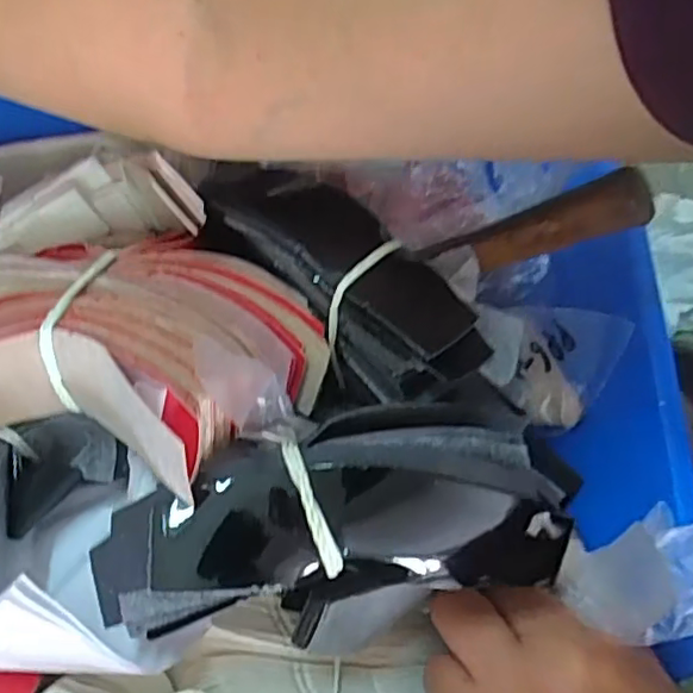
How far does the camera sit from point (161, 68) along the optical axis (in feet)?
0.781

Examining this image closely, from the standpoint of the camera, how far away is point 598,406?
1.077ft

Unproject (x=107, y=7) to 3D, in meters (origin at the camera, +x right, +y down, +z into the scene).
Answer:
(-0.085, -0.119, 0.225)

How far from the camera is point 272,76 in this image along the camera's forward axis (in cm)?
22.3

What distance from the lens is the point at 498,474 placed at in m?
0.239

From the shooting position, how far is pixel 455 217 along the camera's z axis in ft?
1.140

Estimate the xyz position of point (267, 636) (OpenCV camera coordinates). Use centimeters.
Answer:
(-3.3, 11.1, 26.8)

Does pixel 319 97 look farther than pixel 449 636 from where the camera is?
No

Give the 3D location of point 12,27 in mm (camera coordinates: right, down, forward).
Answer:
(-123, -117, 230)

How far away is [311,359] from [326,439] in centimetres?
4.6

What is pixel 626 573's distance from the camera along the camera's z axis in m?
0.271

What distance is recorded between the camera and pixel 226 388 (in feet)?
0.779

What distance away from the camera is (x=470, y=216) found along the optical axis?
0.341 metres

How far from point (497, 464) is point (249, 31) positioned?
0.166 meters

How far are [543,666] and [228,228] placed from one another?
203mm

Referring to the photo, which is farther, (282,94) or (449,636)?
(449,636)

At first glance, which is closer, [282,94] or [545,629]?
[282,94]

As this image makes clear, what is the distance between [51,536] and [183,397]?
125 mm

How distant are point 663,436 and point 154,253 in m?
0.229

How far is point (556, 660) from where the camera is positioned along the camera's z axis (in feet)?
0.818

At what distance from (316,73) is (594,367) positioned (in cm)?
18.9
